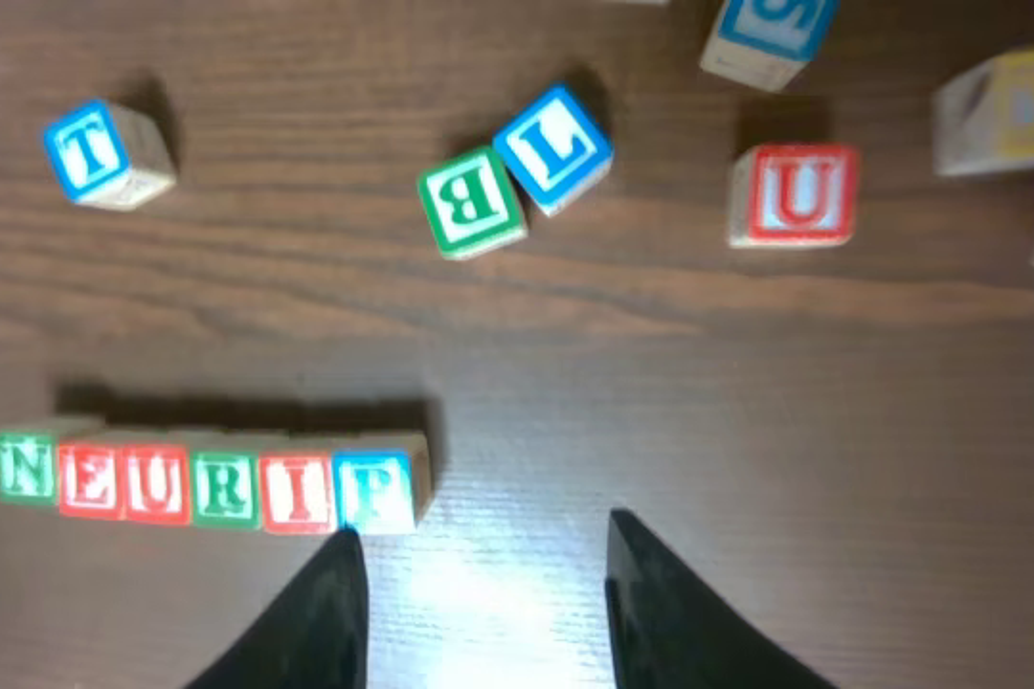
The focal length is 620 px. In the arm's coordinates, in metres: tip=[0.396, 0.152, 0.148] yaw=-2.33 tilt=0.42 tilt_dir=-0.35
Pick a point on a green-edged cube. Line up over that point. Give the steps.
Green-edged cube: pixel (475, 213)
Where the gripper would land: (537, 414)
Gap right in the picture ~ -0.019 m
Gap up in the picture ~ 0.074 m
Picture right, in the arm's axes = (cos(yaw), sin(yaw)) = (cos(-2.33), sin(-2.33)) = (-0.688, -0.725)
Picture up, in the arm's axes = (-sin(yaw), cos(yaw)) = (0.725, -0.688)
Move = gap right * picture right + gap up * picture up = -0.019 * (-0.688, -0.725) + 0.074 * (0.725, -0.688) = (0.067, -0.037) m
New position = tip + move = (0.396, 0.152) + (0.067, -0.037) = (0.463, 0.115) m
Distance to move = sqrt(0.067**2 + (-0.037)**2) = 0.077 m
Lined up before moving (within 0.02 m)? 0.077 >= 0.02, so no
